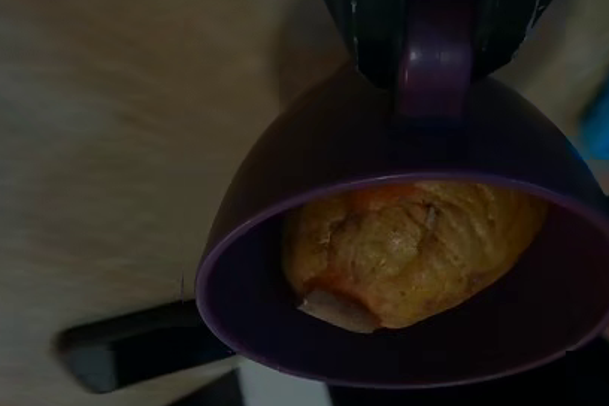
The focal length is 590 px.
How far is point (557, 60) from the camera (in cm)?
23.5
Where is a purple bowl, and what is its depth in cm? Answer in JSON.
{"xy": [253, 315], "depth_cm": 16.6}
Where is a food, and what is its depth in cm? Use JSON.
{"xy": [385, 255], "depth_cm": 14.4}
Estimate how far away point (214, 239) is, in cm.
12.6
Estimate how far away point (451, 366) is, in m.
0.181
